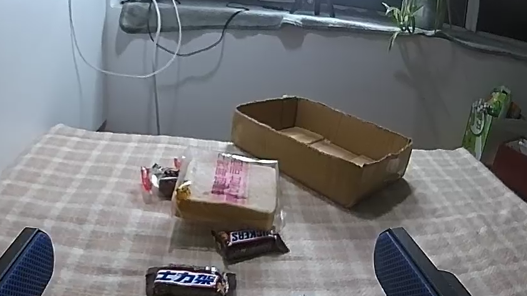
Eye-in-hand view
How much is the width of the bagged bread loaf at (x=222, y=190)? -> 106 millimetres
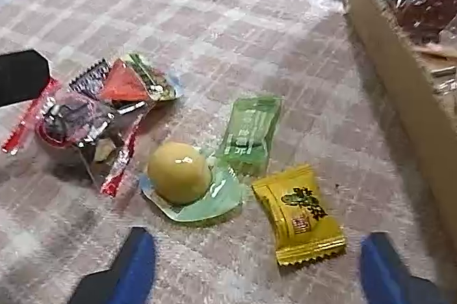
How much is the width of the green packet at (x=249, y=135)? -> 23 millimetres
